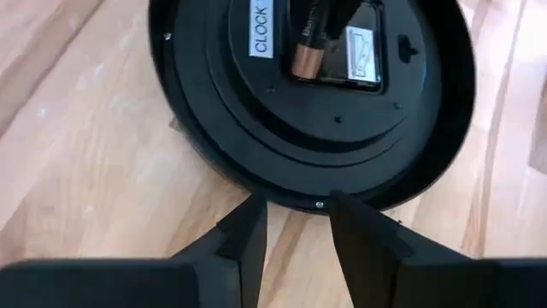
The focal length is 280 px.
the depth at the point at (498, 226)? Answer: 22.6 cm
How far away from the viewer does the point at (218, 125) sit? Answer: 14.4 cm
Quick check: how far is the point at (157, 210) from the point at (171, 22)? Answer: 10.3 cm
Can you estimate how far the point at (498, 226) is from the point at (218, 125)? Answer: 24.1 cm
quick q: the point at (2, 222) under 6.1 cm from the cam? Answer: No
What's the camera's distance to the point at (171, 22)? Answer: 14.5 cm
